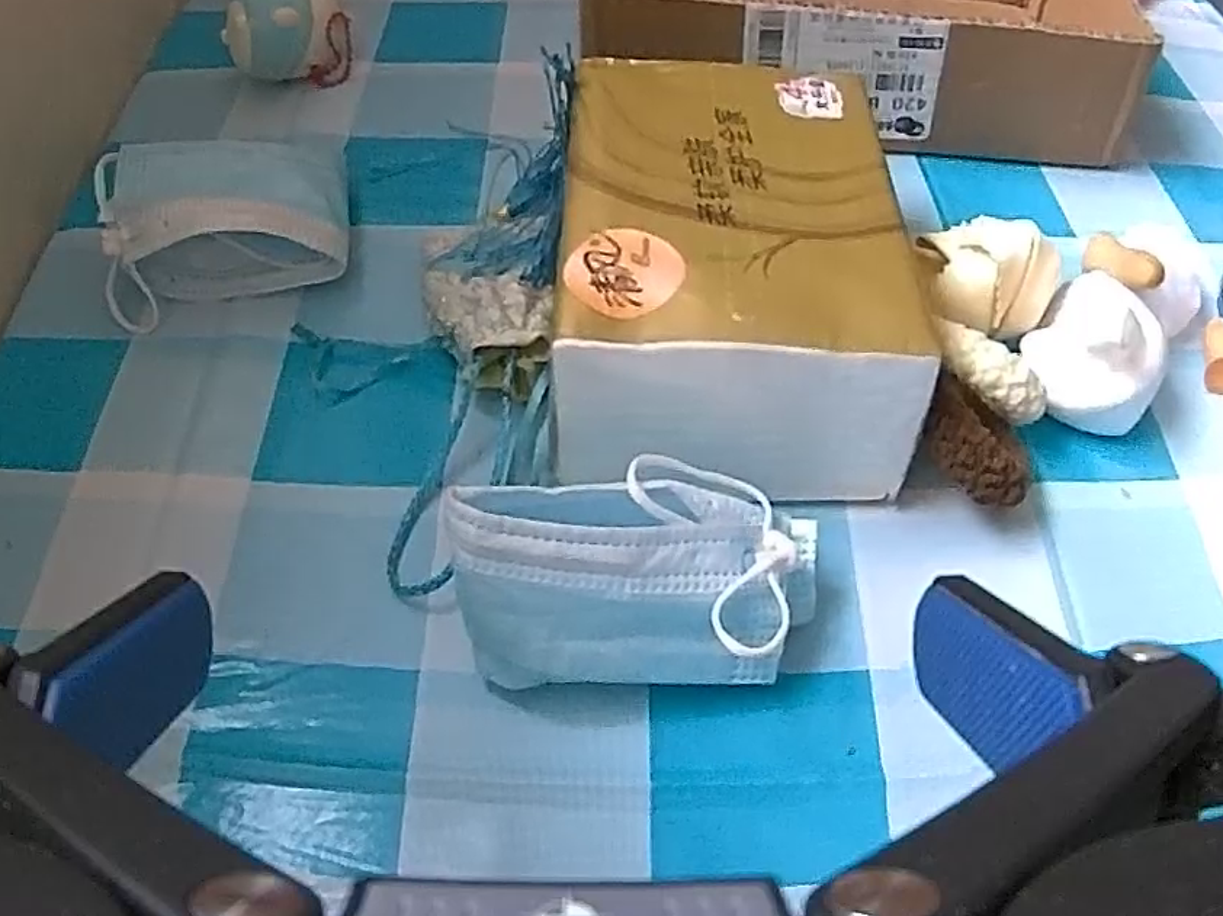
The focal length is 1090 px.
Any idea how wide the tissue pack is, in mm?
91 mm
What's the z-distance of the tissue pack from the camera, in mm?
255 mm
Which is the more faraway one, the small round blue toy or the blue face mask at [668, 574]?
The small round blue toy
